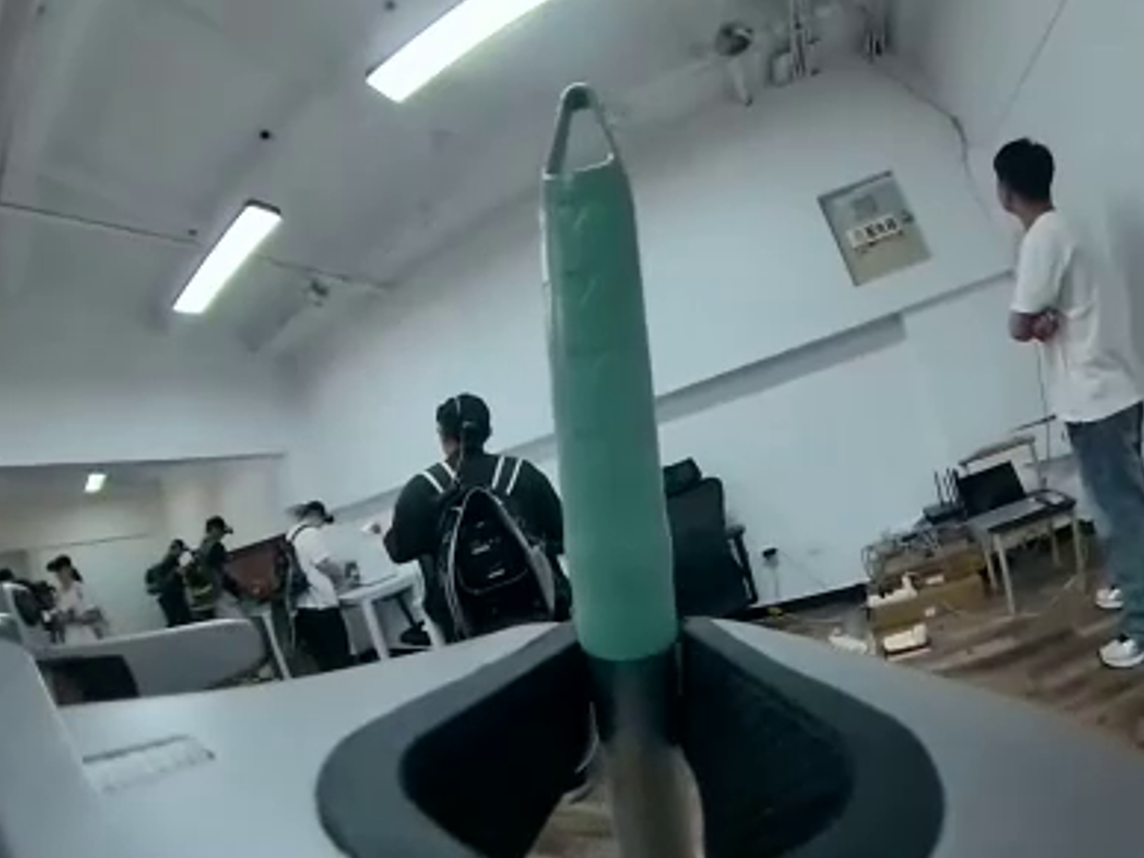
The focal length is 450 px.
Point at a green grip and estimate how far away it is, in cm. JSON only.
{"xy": [620, 552], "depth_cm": 9.2}
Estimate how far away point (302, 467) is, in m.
3.868
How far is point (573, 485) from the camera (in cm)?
9.4
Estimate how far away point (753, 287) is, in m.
2.467
